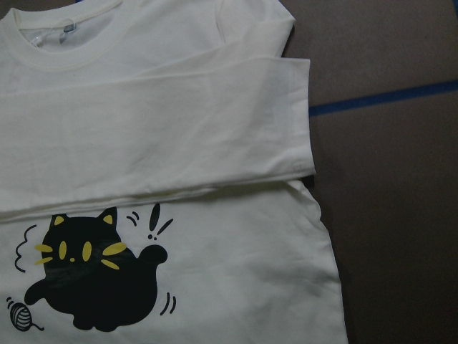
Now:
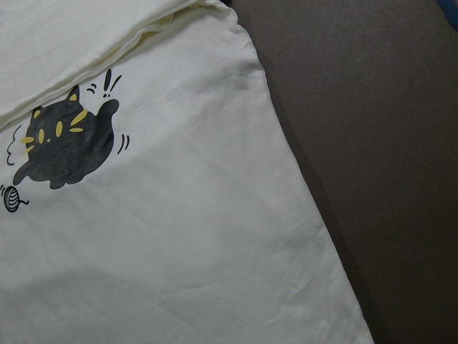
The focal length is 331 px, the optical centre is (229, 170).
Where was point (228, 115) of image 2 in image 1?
[294, 319]
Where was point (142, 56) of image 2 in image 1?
[201, 208]
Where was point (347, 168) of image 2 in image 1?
out of view
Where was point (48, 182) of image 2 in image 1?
[71, 316]
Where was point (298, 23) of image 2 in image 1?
[383, 243]
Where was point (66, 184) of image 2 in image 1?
[94, 328]
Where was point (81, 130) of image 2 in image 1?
[117, 267]
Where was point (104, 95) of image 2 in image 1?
[149, 236]
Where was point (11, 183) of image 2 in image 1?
[23, 300]
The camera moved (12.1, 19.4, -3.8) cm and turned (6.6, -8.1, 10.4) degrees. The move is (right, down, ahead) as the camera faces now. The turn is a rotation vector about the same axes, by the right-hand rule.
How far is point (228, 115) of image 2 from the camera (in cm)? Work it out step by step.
Same point in image 1: (294, 319)
Lens distortion: small
Without the rotation = (294, 319) rotated by (-6.6, 8.1, -10.4) degrees = (383, 355)
Disparity in y = 355 - 115 = 240 px
Pixels from centre = 355 - 170 = 185 px
Depth = (focal length * move down - pixels from centre * move ahead) / disparity = (331 * 19.4 - 185 * (-3.8)) / 240 = (6421.4 - (-703)) / 240 = 7124.4 / 240 = 29.7 cm
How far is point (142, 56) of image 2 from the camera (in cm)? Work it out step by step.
Same point in image 1: (201, 208)
Lens distortion: small
Without the rotation = (201, 208) rotated by (-6.6, 8.1, -10.4) degrees = (259, 247)
Disparity in y = 247 - 56 = 191 px
Pixels from centre = 247 - 170 = 77 px
Depth = (focal length * move down - pixels from centre * move ahead) / disparity = (331 * 19.4 - 77 * (-3.8)) / 191 = (6421.4 - (-292.6)) / 191 = 6714 / 191 = 35.2 cm
